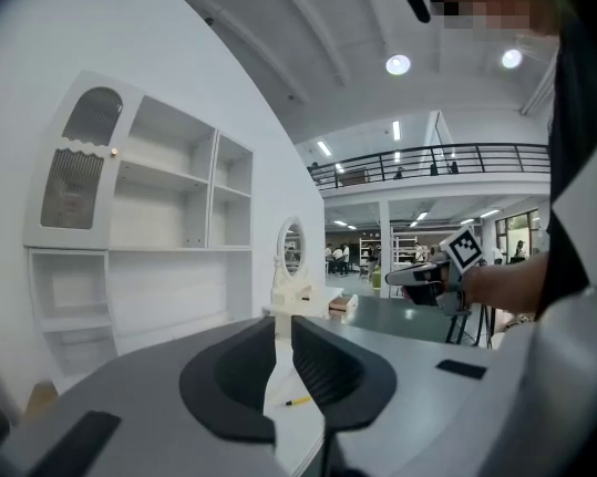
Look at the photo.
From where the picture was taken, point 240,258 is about 99.5 centimeters away.
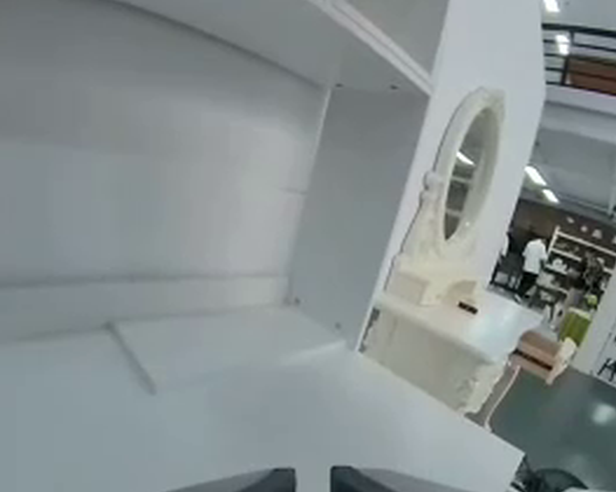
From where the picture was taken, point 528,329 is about 123.4 centimeters away.
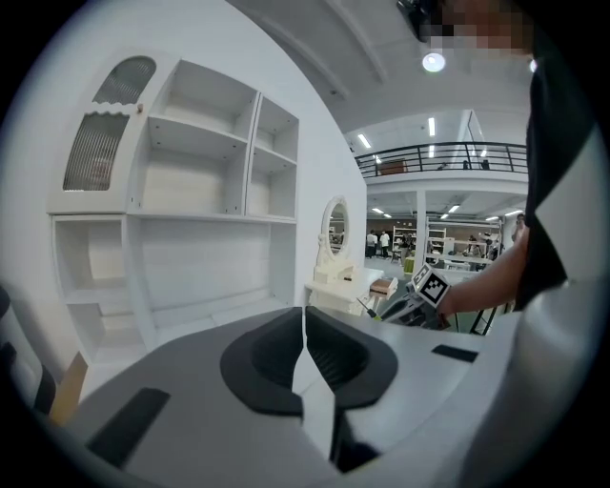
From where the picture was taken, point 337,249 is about 166.9 centimeters away.
